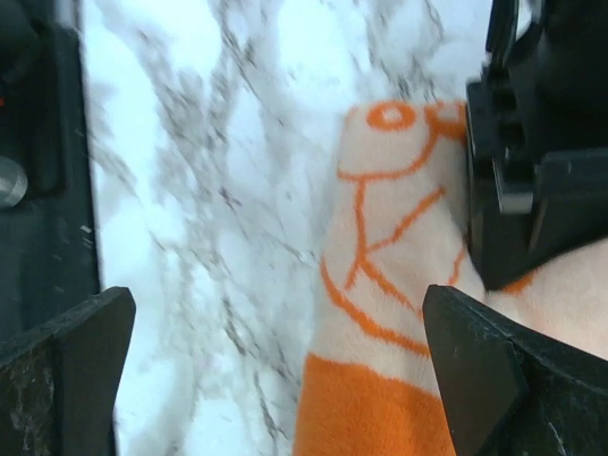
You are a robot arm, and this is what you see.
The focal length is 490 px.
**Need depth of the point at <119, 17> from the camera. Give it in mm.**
~305 millimetres

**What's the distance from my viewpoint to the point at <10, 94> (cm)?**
~29.5 centimetres

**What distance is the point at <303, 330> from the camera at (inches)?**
~9.8 inches

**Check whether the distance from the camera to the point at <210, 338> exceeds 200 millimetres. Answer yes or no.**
yes

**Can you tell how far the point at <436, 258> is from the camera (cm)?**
~19.9 centimetres

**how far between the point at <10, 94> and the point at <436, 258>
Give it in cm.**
~26.6 centimetres

